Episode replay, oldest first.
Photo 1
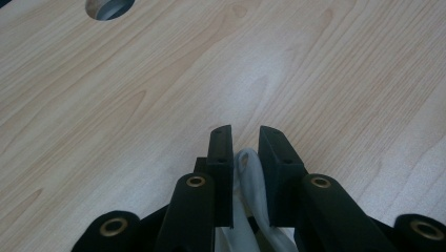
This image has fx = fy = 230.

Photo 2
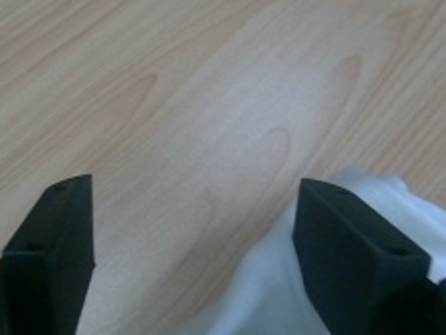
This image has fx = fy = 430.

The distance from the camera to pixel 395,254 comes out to 7cm.
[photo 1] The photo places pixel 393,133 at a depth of 15cm.
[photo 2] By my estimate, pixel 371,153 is 19cm from the camera.
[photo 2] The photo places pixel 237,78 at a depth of 20cm.
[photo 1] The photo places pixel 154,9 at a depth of 20cm.
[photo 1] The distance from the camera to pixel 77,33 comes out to 20cm.
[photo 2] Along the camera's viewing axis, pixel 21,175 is 18cm out.
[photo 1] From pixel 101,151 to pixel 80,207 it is 4cm.
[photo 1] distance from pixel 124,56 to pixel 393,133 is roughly 21cm
